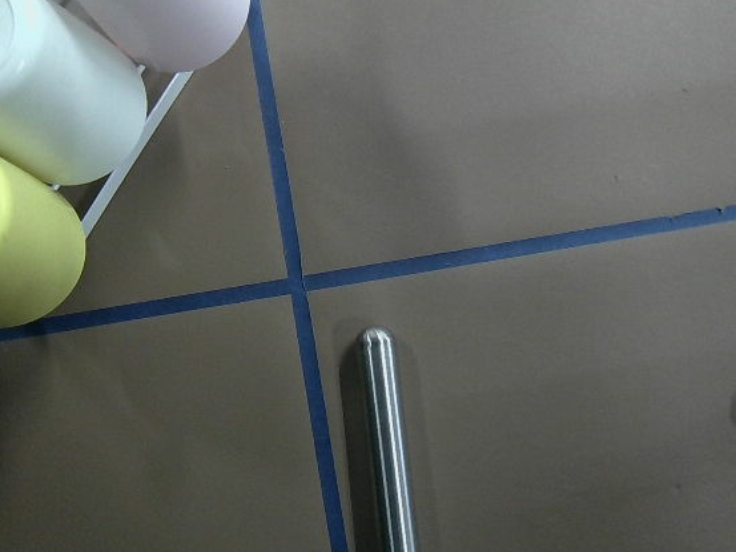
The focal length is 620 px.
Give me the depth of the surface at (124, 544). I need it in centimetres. 36.3
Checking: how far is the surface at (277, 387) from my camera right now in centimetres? 37.2
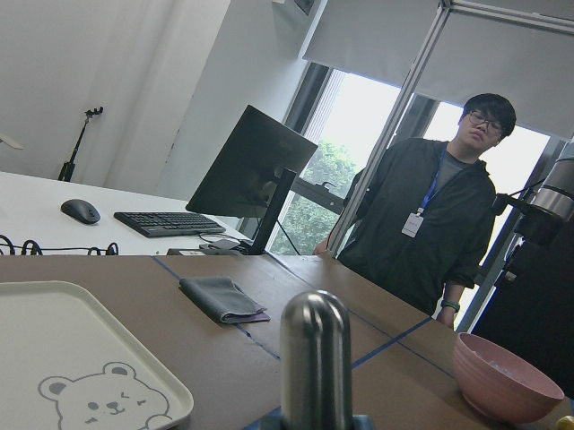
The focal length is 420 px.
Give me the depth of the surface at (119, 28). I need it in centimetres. 247.1
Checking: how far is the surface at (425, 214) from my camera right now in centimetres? 149.8
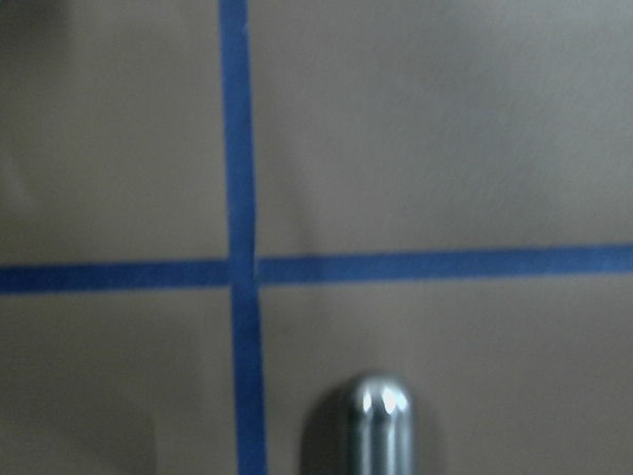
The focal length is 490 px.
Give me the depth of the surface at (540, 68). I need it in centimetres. 16.5
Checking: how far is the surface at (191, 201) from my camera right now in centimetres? 16.4
